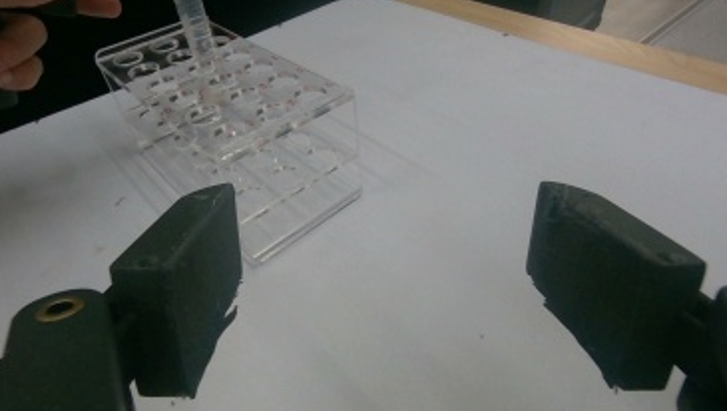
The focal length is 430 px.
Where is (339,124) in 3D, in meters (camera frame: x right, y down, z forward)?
(-0.018, -0.060, 0.323)

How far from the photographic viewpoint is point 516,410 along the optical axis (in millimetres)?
172

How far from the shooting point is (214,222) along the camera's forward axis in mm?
85

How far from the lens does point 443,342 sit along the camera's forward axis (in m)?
0.195

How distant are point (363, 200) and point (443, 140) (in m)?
0.081

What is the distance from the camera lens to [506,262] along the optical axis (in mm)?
226

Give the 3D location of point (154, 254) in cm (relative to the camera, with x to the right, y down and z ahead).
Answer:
(-3.5, 0.8, 7.1)

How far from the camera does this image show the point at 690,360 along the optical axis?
7.0 centimetres

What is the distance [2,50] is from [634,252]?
297 millimetres

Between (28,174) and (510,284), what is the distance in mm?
327

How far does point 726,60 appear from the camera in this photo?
1.768 meters

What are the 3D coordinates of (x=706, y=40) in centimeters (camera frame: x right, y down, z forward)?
(147.7, -70.8, 190.5)

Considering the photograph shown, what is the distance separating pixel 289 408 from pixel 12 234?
0.691 ft

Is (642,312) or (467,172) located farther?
(467,172)

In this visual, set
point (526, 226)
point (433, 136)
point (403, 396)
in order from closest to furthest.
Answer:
point (403, 396) < point (526, 226) < point (433, 136)

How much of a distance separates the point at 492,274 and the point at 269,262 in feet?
0.385

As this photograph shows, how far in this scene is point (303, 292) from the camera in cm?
21.8

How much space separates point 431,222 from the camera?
249 millimetres

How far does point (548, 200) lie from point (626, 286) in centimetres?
2.5

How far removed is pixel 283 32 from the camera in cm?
45.4

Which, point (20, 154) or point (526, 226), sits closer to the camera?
point (526, 226)

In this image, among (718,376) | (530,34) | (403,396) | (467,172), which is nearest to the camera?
(718,376)

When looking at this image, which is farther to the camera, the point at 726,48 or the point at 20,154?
the point at 726,48
